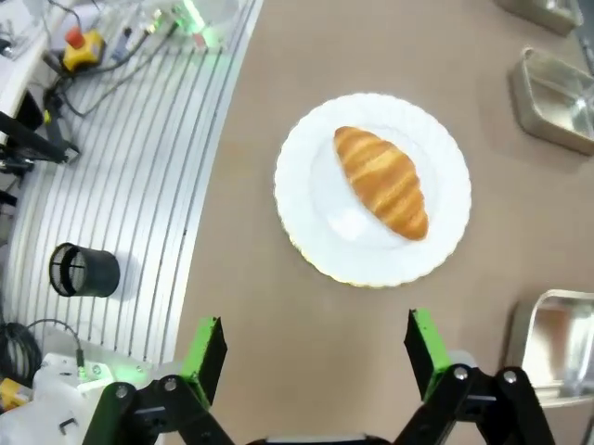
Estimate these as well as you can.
The croissant at <382, 181> and the ribbed floor at <130, 184> are 43.2 centimetres apart.
Relative to the camera, the ribbed floor at <130, 184> sits at a depth of 53.1 centimetres.
Measured from the camera, the surface at <230, 242> is 36.1 centimetres away.
Comparing how far the croissant at <382, 181> and the surface at <231, 40> are from the camera, the farther is the surface at <231, 40>.
The 3D distance between the surface at <393, 208> and the surface at <362, 288> comes to 9.1 centimetres.
The straight-line distance between the surface at <230, 242> and the surface at <231, 40> is 46.2 centimetres.
The surface at <362, 288> sits 34.5 centimetres from the camera.
As far as I can tell, the surface at <393, 208> is 32.4 centimetres from the camera.
